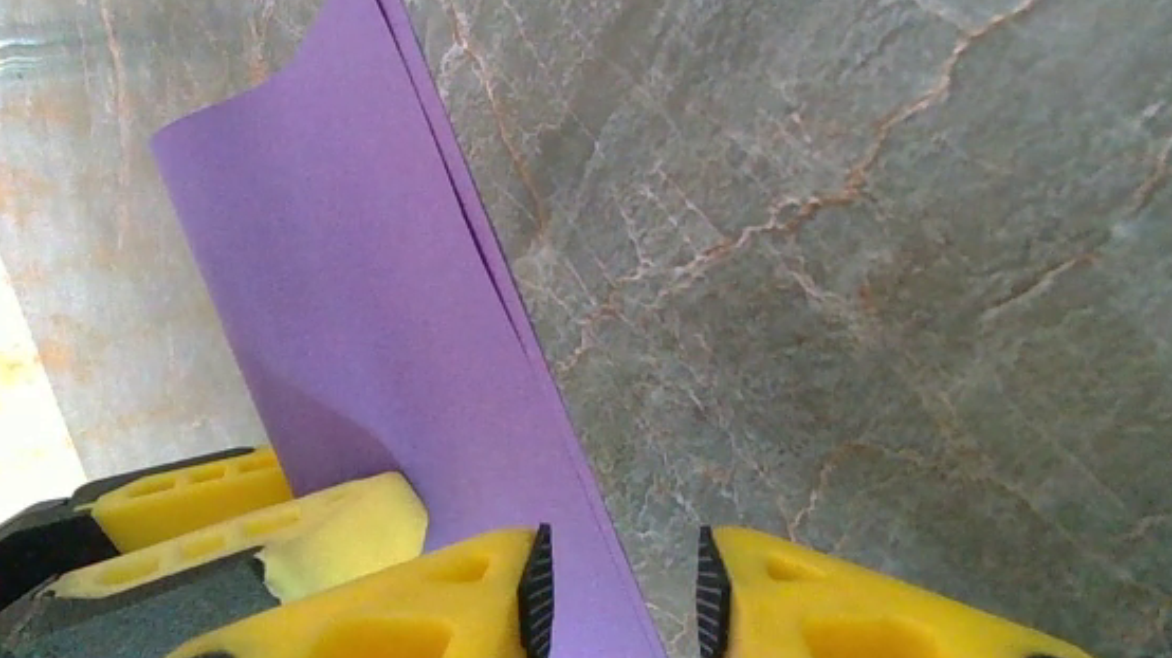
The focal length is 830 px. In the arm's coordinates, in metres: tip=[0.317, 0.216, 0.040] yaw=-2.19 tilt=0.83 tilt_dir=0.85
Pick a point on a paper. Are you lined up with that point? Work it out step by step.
Paper: pixel (341, 263)
Going straight down, the gripper lands at: (758, 479)
Offset right in the image ≈ -0.104 m
Offset up in the image ≈ 0.002 m
Image right, in the arm's axes = (cos(yaw), sin(yaw)) = (cos(-2.19), sin(-2.19)) = (-0.580, -0.814)
Image up, in the arm's axes = (-sin(yaw), cos(yaw)) = (0.814, -0.580)
Move = offset right · image right + offset up · image up = -0.104 · (-0.580, -0.814) + 0.002 · (0.814, -0.580) = (0.062, 0.083) m
New position = tip + move = (0.317, 0.216) + (0.062, 0.083) = (0.379, 0.299) m
Distance to move = √(0.062² + 0.083²) = 0.104 m
Lined up (within 0.02 m)? 0.104 ≥ 0.02, so no
